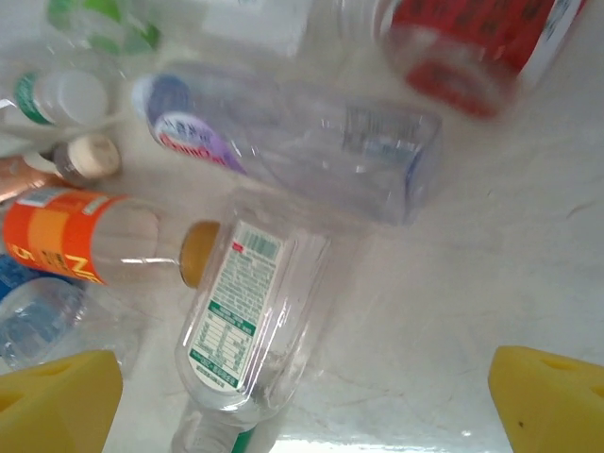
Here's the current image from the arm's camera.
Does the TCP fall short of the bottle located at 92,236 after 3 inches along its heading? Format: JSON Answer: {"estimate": true}
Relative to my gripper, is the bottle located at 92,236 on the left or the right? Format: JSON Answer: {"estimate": "left"}
